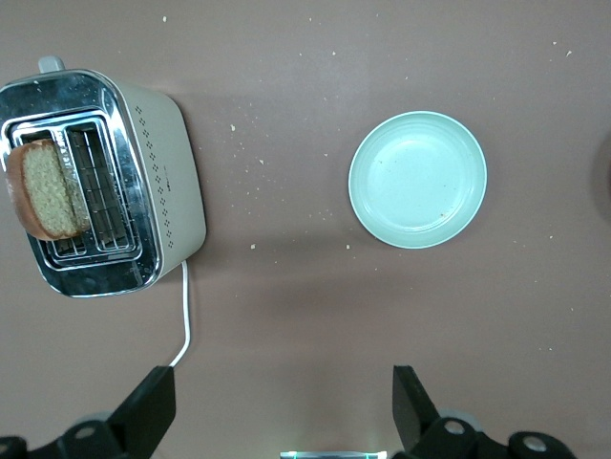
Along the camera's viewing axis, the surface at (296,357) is 63.3 cm out.
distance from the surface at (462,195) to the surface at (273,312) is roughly 34.9 cm
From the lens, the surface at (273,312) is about 61.6 cm away.
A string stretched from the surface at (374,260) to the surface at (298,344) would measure 19.4 cm.
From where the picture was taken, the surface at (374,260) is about 58.6 cm away.
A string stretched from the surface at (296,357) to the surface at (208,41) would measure 51.3 cm.
